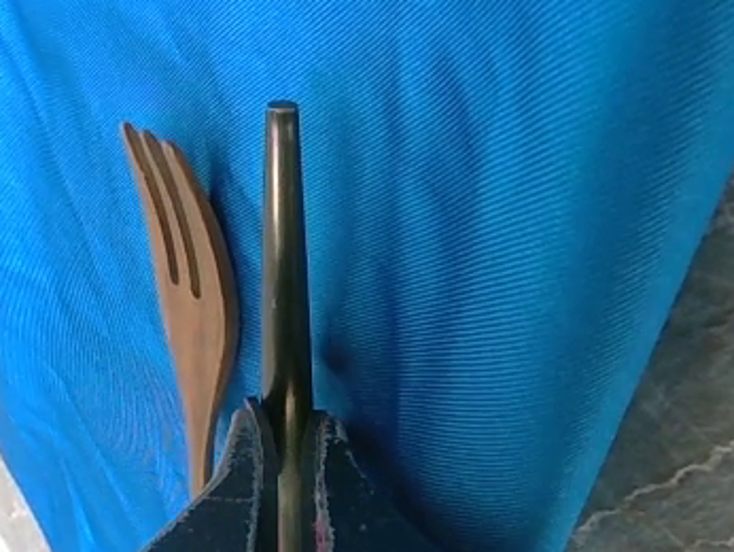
### What depth would a depth sensor at the camera report for the surface at (614, 187)?
86 mm

### The surface at (196, 90) vs the surface at (501, 194): is the first one farther from the camera? Reply YES or NO.
YES

### distance from the surface at (155, 238) to the surface at (614, 187)?
100 mm

### Is the surface at (26, 391) or the surface at (155, 238) the nearer one?
the surface at (155, 238)

### How far does the surface at (88, 221) lie from the point of view of this shot?
191 mm

### What is the depth value of the surface at (624, 487)?
107 mm

### What is the true 3D distance from the surface at (88, 221) to the surface at (26, 391)?
106 mm

